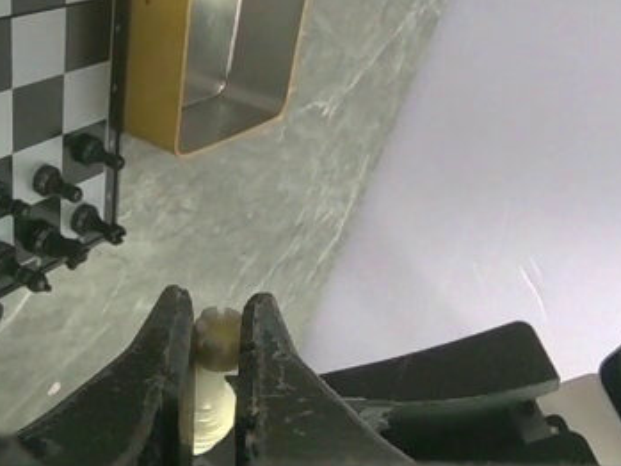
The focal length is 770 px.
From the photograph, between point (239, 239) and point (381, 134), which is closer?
point (239, 239)

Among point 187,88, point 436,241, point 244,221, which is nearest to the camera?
point 187,88

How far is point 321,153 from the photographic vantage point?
71.0cm

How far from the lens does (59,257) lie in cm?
38.9

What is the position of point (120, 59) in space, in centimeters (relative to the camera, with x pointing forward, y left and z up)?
(38.2, 9.7, 8.8)

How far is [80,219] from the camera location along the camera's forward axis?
399mm

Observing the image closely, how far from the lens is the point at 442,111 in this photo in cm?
90.2

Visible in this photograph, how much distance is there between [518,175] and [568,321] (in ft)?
0.54

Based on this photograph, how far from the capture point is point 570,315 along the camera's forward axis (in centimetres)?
83.7

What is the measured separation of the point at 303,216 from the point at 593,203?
32.8cm

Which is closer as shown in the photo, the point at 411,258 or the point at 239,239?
the point at 239,239

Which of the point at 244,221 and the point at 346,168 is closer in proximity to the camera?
the point at 244,221

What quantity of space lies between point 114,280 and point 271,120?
14.3 cm

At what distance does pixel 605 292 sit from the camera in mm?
827

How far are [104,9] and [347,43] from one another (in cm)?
33.5

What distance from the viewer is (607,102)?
84.3 cm

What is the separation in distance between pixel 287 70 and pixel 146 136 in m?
0.12

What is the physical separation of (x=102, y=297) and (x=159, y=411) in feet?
1.37

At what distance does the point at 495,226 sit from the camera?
871 mm

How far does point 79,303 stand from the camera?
0.46m

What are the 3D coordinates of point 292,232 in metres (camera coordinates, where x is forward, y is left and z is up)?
(0.718, 0.018, 0.001)

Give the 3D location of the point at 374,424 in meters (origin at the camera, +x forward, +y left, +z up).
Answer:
(0.207, -0.017, -0.050)

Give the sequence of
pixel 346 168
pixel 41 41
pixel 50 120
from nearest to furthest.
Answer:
pixel 41 41 → pixel 50 120 → pixel 346 168
